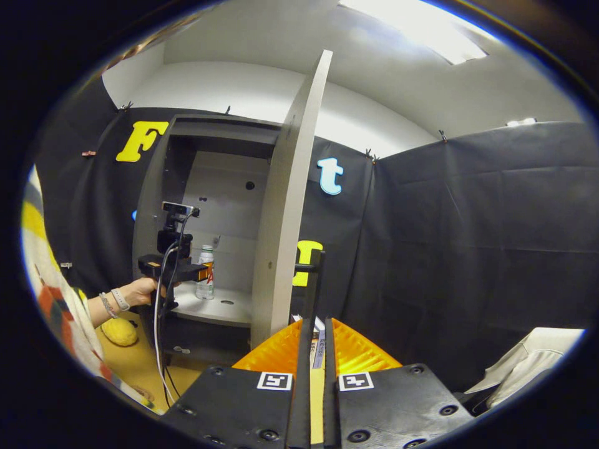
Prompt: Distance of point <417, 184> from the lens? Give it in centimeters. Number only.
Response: 91.2

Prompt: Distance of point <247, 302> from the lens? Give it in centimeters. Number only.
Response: 61.0

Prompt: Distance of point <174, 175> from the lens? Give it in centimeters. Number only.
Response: 54.2

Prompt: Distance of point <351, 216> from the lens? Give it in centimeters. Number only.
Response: 117.8

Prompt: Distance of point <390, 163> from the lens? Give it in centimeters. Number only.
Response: 113.0

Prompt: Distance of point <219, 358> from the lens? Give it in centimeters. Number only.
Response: 46.6

